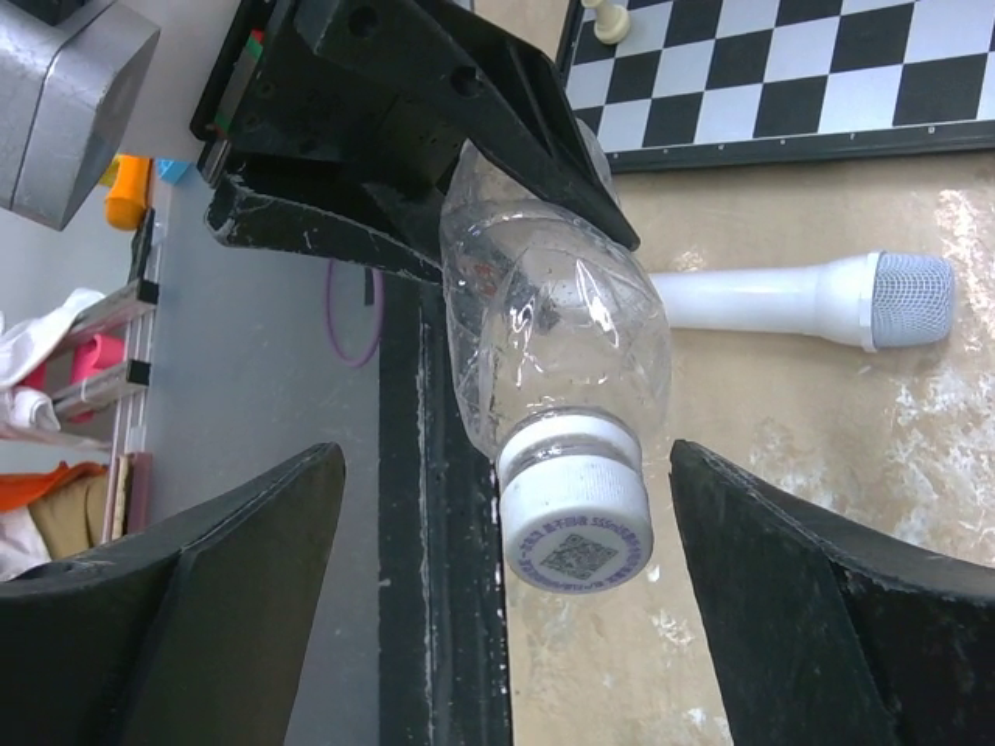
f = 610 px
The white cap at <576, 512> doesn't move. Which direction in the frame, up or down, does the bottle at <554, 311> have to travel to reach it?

down

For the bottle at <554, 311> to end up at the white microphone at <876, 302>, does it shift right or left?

right

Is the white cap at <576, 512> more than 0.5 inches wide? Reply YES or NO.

YES

